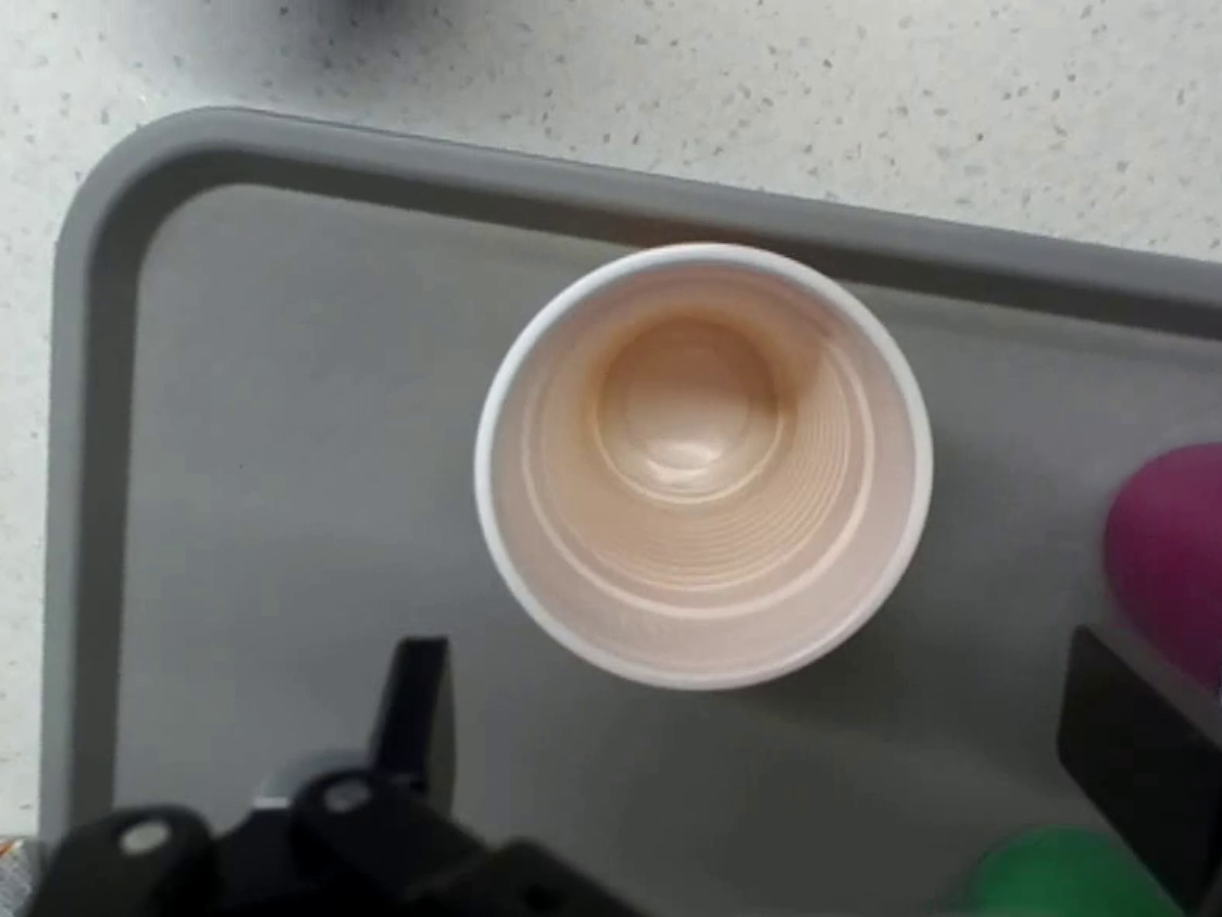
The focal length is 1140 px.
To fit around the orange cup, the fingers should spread 9.2 centimeters.
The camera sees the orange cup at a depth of 34.7 centimeters.
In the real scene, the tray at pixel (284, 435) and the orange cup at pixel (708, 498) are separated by 13.6 centimeters, point to point.
